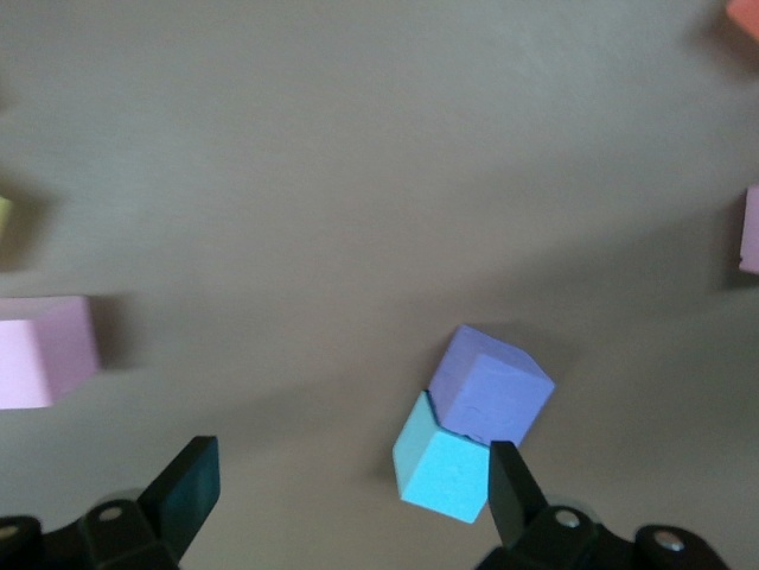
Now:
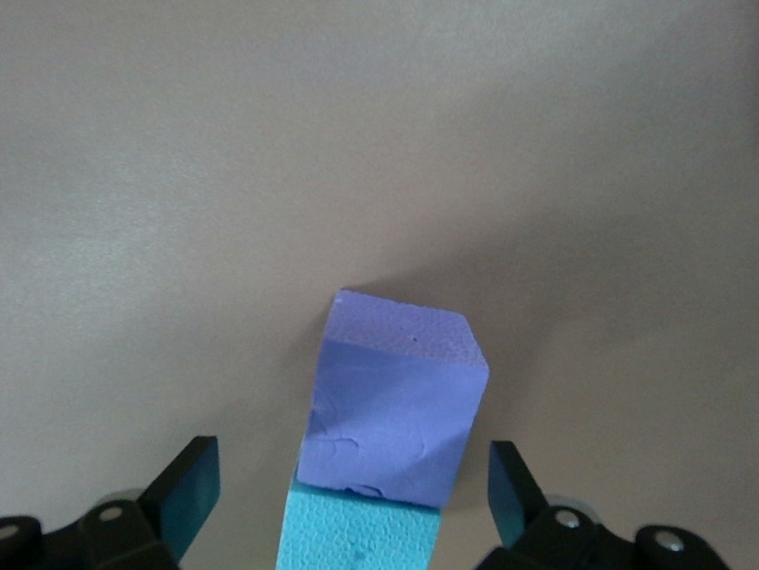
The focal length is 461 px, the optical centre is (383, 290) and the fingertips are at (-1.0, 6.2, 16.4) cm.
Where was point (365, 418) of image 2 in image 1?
[485, 398]
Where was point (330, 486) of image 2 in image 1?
[458, 432]
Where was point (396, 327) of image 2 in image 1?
[501, 353]
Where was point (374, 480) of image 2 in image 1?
[481, 433]
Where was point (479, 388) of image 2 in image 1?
[546, 394]
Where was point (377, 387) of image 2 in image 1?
[496, 383]
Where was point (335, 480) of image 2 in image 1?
[462, 429]
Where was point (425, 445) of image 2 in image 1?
[511, 419]
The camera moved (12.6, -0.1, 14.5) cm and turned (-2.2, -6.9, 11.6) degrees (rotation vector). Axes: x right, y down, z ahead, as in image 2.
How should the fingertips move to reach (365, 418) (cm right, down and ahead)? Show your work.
In image 1: (485, 398)
Lens distortion: small
With the camera's turn undone = (485, 398) rotated by (2.2, 6.9, -11.6) degrees = (563, 354)
Disparity in x = 563 - 365 = 198 px
Pixels from centre = 563 - 383 = 180 px
Depth = (focal length * move right - pixels from centre * move ahead) / disparity = (461 * 12.6 - 180 * 14.5) / 198 = (5808.6 - 2610) / 198 = 3198.6 / 198 = 16.2 cm
Right of the camera = (x - centre x) * depth / focal length = (365 - 383) * 16.2 / 461 = -0.6 cm
Down from the camera = (y - centre y) * depth / focal length = (418 - 290) * 16.2 / 461 = 4.5 cm
From the fingertips = (right, down, depth) - fingertips = (-0.6, 4.5, 16.2) - (-1.0, 6.2, 16.4) = (0.4, -1.7, -0.2) cm
Between the fingers? maybe
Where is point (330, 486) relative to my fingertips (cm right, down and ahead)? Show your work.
In image 1: (458, 432)
Lens distortion: small
With the camera's turn undone = (458, 432) rotated by (2.2, 6.9, -11.6) degrees = (541, 393)
Disparity in x = 541 - 330 = 211 px
Pixels from centre = 541 - 383 = 158 px
Depth = (focal length * move right - pixels from centre * move ahead) / disparity = (461 * 12.6 - 158 * 14.5) / 211 = (5808.6 - 2291) / 211 = 3517.6 / 211 = 16.7 cm
Right of the camera = (x - centre x) * depth / focal length = (330 - 383) * 16.7 / 461 = -1.9 cm
Down from the camera = (y - centre y) * depth / focal length = (486 - 290) * 16.7 / 461 = 7.1 cm
From the fingertips = (right, down, depth) - fingertips = (-1.9, 7.1, 16.7) - (-1.0, 6.2, 16.4) = (-0.9, 0.9, 0.3) cm
Between the fingers? yes
